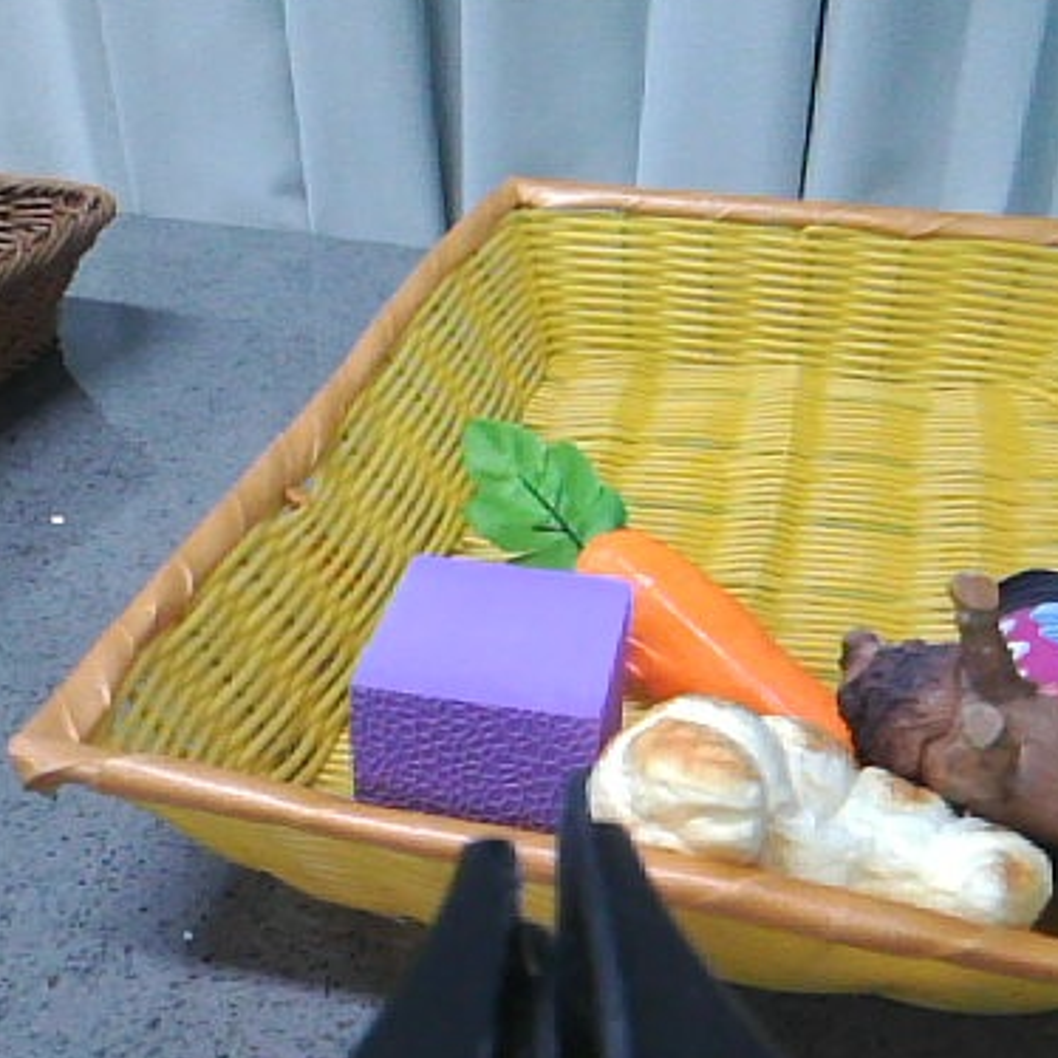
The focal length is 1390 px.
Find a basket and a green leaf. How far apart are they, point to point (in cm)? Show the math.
Basket: at (855, 405), depth: about 58.7 cm
Green leaf: at (541, 504), depth: about 43.6 cm
Gap across the image: about 14.2 cm
Depth gap = 58.7 - 43.6 = 15.1 cm
Distance = sqrt(gap across the image^2 + depth gap^2) = sqrt(14.2^2 + 15.1^2) = 20.7 cm
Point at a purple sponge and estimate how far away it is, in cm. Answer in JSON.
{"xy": [485, 691], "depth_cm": 32.0}
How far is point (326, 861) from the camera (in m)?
0.31
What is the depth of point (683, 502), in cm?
52.3
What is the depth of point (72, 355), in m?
0.66
